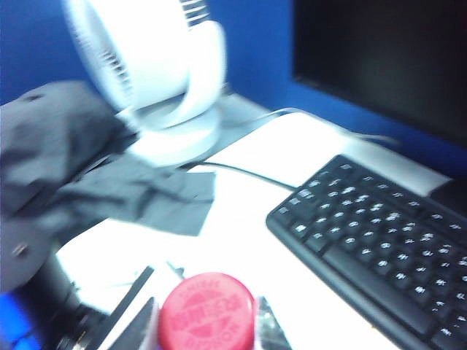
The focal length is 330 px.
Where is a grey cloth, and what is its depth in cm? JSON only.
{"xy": [60, 129], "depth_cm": 41.9}
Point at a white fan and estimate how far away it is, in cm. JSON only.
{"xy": [153, 54], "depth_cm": 44.0}
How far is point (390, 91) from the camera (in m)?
0.316
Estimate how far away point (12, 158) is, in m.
0.382
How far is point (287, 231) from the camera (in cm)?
38.1
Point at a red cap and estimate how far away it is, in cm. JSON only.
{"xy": [208, 313], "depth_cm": 9.4}
